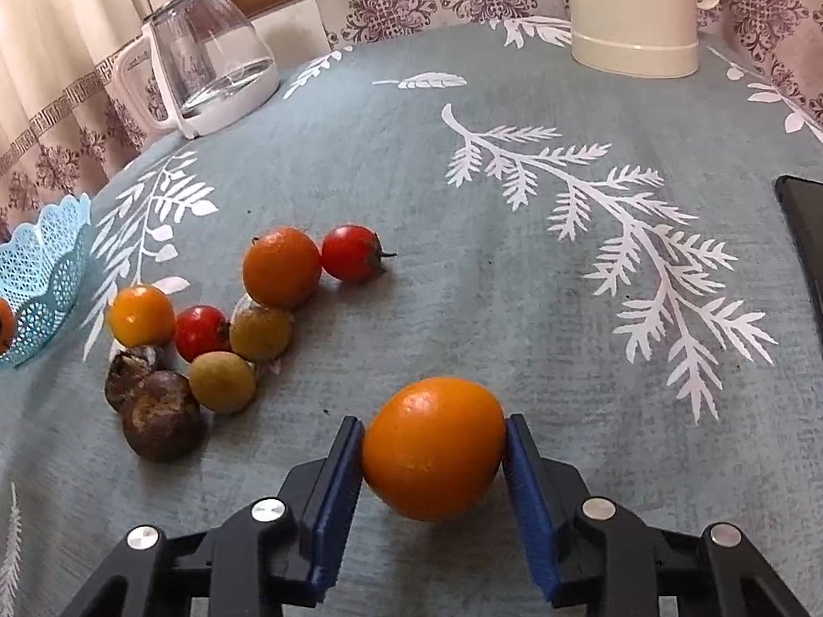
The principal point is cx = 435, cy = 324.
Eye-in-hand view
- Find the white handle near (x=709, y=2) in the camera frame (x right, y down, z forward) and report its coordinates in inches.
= (10.3, -11.7, 10.5)
